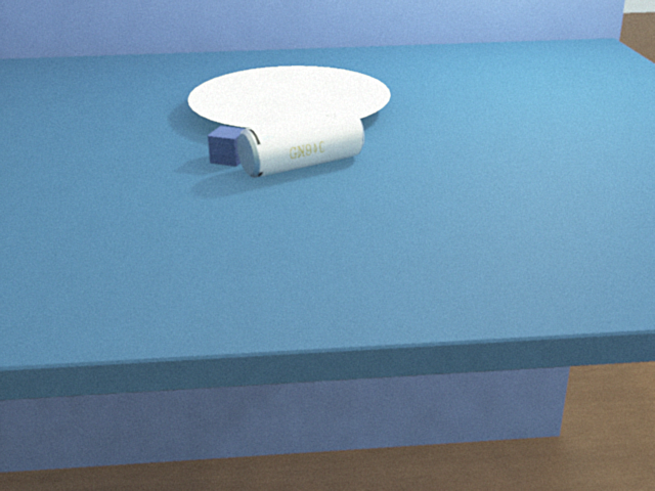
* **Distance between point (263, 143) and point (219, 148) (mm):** 76
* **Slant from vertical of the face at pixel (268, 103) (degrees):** 90
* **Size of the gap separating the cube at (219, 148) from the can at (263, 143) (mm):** 7
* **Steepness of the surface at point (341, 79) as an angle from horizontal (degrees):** 21
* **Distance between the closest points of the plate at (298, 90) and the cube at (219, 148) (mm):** 33
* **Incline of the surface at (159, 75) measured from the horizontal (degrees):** 0
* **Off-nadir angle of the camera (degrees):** 62
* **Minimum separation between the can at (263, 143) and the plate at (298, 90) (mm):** 18
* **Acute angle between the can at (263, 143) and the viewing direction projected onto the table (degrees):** 62
